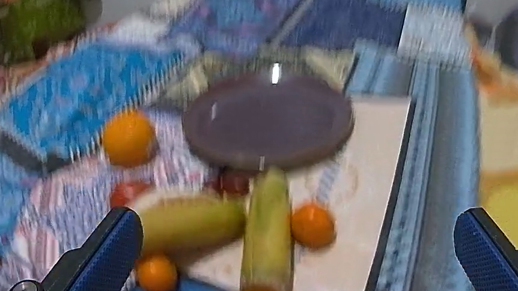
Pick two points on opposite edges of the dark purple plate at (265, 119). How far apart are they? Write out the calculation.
Physical size ≈ 19.0 cm
Opposite edges: (190, 146), (347, 98)
Size in the image = √((347 - 190)² + (146 - 98)²) = 164 px
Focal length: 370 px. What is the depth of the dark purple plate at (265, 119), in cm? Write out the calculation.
Distance = focal length · physical size / size in the image = 370 · 19.0 / 164 = 42.9 cm
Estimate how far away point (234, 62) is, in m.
0.571
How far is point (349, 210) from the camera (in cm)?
32.3
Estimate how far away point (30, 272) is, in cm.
22.4
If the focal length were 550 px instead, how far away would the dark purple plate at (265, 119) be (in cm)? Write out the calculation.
Distance = focal length · physical size / size in the image = 550 · 19.0 / 164 = 63.7 cm
